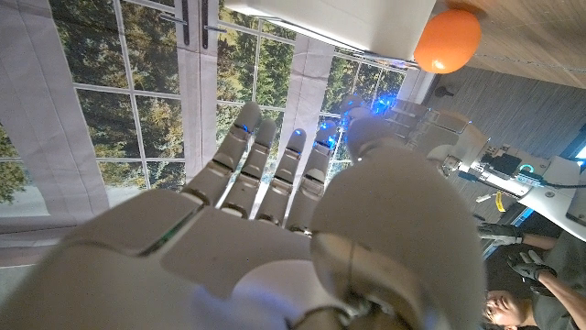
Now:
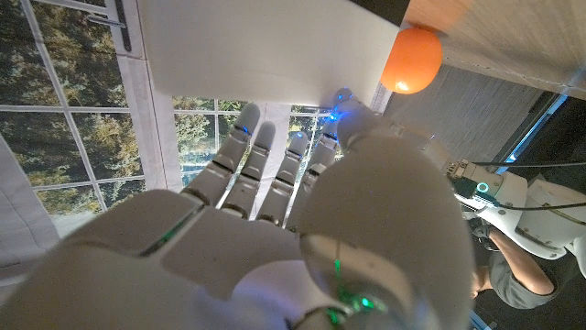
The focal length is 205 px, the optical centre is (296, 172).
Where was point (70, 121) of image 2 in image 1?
[133, 102]
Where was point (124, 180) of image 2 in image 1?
[168, 161]
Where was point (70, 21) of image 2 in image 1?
[146, 18]
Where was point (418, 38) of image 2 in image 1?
[455, 20]
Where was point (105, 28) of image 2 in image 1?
[171, 25]
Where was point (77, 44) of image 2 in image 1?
[148, 37]
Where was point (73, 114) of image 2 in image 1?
[136, 96]
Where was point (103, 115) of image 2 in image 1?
[159, 100]
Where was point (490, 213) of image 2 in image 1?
[535, 197]
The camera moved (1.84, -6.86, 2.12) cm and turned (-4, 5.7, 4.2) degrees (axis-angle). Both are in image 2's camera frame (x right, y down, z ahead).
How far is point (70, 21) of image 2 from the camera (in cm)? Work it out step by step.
Match in image 1: (146, 18)
Lens distortion: small, but non-square pixels can throw off triangulation
Estimated depth ≈ 41.0 cm
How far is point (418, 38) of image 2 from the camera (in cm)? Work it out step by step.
Match in image 1: (455, 20)
Lens distortion: small, but non-square pixels can throw off triangulation
Estimated depth ≈ 26.4 cm
